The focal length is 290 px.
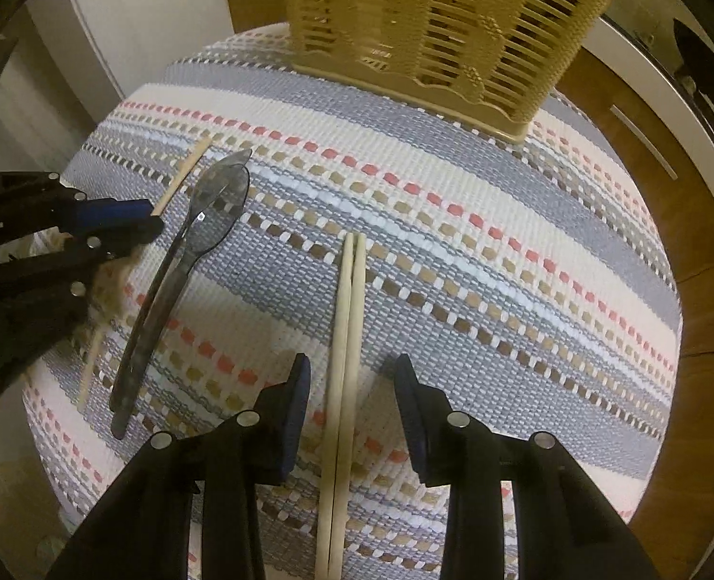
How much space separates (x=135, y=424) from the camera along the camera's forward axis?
11.5 cm

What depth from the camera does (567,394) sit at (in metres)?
0.128

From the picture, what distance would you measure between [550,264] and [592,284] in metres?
0.039

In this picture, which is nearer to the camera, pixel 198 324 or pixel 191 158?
pixel 198 324

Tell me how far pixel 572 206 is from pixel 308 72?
0.700 feet

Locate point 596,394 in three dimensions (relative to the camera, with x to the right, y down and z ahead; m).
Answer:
(0.148, 0.064, 0.127)

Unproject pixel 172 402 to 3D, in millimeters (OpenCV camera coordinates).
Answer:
(-94, 57, 120)

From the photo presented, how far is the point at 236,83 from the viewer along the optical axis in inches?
6.94

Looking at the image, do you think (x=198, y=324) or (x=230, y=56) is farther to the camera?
(x=230, y=56)

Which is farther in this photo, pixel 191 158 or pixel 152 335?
pixel 191 158

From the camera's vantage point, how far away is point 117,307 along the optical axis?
13.1 centimetres

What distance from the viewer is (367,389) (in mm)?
127

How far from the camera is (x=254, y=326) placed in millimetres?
132

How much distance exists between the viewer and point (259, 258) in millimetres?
140

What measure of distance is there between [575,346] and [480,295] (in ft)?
0.236

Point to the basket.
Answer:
(450, 40)

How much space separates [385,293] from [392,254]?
2.0 cm

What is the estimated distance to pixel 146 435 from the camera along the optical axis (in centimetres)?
11.4
